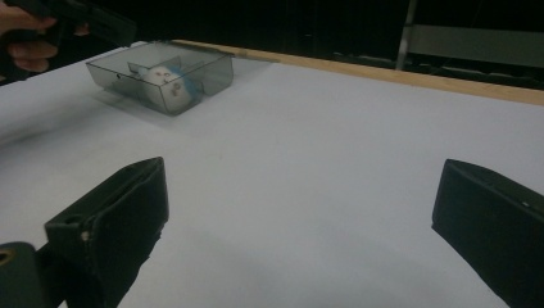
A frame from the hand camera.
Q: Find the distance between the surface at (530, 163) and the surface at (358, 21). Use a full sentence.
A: The distance from the surface at (530, 163) to the surface at (358, 21) is 1957 millimeters.
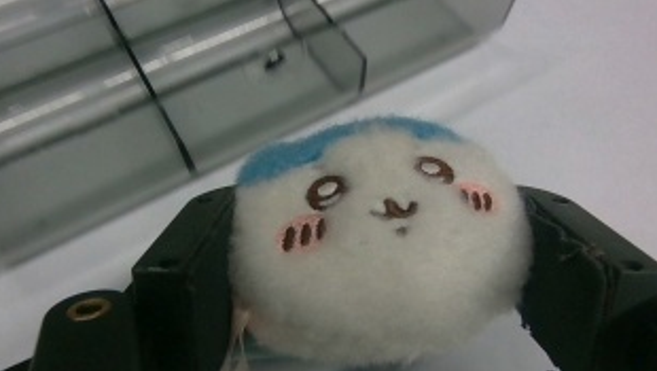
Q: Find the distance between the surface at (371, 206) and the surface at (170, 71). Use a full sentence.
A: The distance from the surface at (371, 206) to the surface at (170, 71) is 122 millimeters.
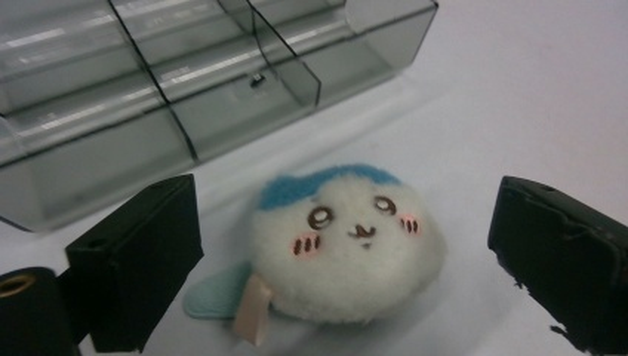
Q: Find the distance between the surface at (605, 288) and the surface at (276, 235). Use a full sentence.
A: The distance from the surface at (605, 288) to the surface at (276, 235) is 77 millimeters.
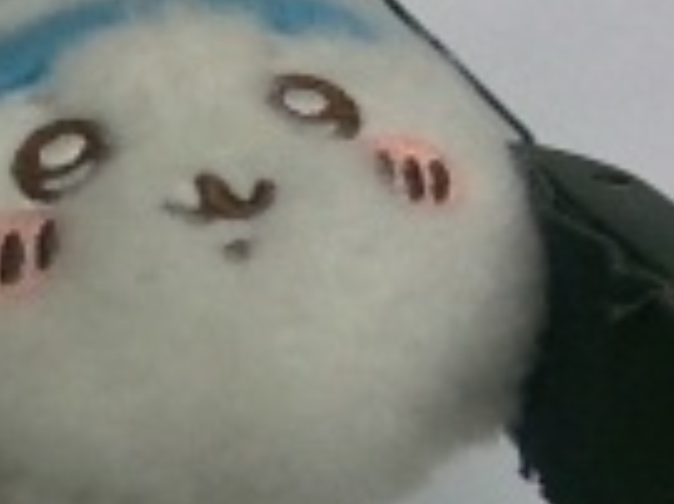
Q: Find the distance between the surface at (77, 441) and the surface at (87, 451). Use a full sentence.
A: The distance from the surface at (77, 441) to the surface at (87, 451) is 1 millimeter.
